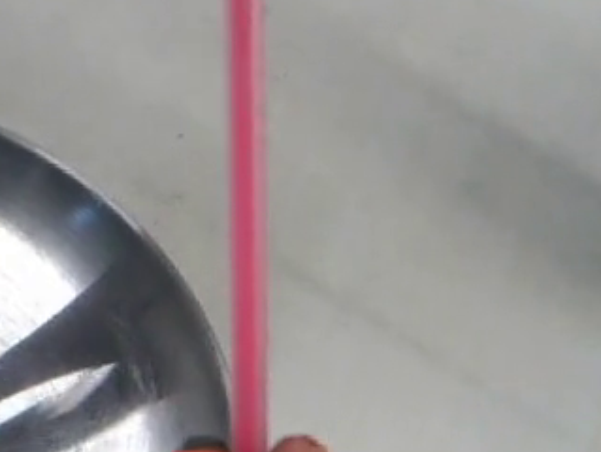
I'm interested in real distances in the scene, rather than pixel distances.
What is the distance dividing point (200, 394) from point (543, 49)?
0.224 metres

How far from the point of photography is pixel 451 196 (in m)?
0.371

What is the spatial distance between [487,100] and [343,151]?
0.240 ft

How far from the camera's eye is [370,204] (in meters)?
0.357

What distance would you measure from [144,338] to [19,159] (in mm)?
72

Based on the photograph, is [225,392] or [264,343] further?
[264,343]

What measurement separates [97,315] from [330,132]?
11.9 centimetres

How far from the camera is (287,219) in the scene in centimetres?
34.1

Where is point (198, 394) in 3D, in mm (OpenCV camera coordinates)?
(-33, 55, 297)

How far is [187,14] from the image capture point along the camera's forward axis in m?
0.358

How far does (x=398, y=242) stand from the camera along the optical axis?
0.355m

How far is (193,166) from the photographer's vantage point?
1.102 feet

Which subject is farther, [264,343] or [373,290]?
[373,290]

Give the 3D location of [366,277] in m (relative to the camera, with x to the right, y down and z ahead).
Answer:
(0.024, 0.019, 0.345)

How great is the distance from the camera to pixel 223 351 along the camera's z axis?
0.315m

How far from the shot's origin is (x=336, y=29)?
0.381 metres

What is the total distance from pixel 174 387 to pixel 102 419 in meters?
0.025

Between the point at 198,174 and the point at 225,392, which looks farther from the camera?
the point at 198,174

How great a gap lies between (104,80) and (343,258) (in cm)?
10.9

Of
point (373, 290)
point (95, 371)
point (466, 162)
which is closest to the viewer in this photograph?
point (95, 371)

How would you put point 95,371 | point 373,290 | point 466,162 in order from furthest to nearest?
point 466,162 → point 373,290 → point 95,371

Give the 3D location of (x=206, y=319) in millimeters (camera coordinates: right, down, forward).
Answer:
(-31, 31, 302)

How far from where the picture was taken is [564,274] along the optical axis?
0.376 meters
